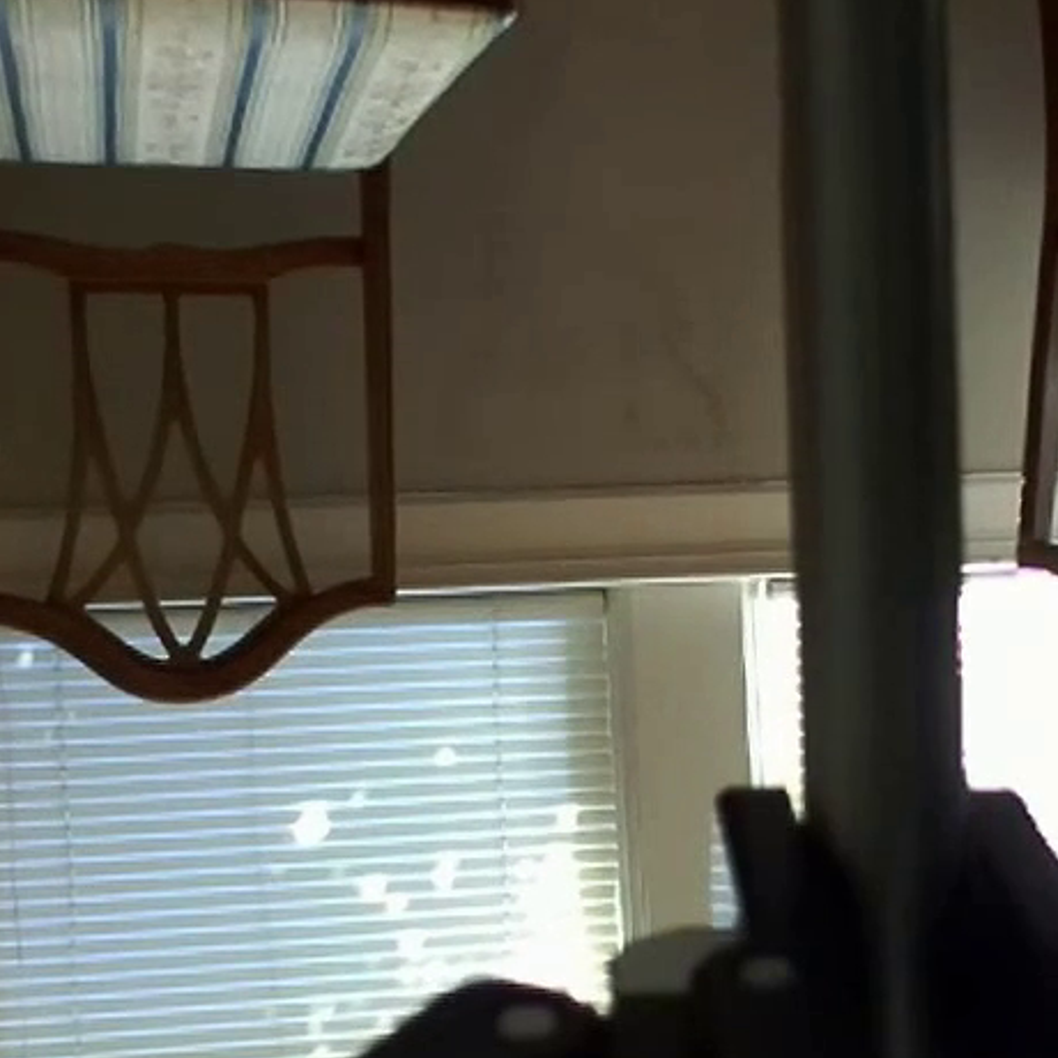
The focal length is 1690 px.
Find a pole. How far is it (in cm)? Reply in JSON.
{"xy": [856, 783], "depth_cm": 15.0}
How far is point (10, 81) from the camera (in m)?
1.257
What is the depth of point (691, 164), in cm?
168.6
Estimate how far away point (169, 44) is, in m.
1.189
